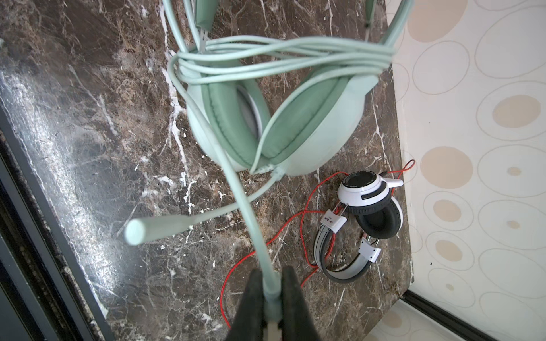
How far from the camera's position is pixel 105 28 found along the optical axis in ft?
0.757

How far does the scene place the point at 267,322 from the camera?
0.069m

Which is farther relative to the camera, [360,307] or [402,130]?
[402,130]

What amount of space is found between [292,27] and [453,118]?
16.42 inches

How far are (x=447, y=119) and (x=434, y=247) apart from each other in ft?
1.144

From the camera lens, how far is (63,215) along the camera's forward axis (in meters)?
0.223

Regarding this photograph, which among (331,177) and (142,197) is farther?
(331,177)

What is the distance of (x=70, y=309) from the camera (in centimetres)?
23.3

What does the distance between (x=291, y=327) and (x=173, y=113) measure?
0.283 m

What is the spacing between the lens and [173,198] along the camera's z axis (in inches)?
10.88

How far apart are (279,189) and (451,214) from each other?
48.2 centimetres

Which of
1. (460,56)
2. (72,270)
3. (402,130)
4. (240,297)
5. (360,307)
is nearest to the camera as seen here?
(72,270)

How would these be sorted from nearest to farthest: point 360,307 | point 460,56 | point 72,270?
point 72,270 < point 460,56 < point 360,307

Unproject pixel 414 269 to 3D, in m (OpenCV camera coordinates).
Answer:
(0.465, 0.311, 0.626)

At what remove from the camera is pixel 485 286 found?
0.480 metres

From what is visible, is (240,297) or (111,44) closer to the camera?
(111,44)

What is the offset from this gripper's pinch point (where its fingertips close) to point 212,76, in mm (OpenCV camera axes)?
(-44, -114, 47)

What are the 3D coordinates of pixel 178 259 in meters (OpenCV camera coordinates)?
(-0.141, 0.128, 0.284)

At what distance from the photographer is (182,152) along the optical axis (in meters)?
0.279

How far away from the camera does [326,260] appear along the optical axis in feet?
1.418

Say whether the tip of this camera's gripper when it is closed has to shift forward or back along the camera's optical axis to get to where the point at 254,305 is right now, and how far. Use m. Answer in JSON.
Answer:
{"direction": "back", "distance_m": 0.026}

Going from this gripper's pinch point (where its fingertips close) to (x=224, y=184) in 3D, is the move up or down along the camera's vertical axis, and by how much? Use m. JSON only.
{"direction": "up", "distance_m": 0.025}

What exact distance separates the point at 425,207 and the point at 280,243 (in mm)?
459

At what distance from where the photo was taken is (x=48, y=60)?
21.0 centimetres

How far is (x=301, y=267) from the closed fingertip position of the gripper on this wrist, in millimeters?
341

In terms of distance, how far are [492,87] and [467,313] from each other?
56.0cm

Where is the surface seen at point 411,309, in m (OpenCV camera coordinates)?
(0.457, 0.439, 0.630)
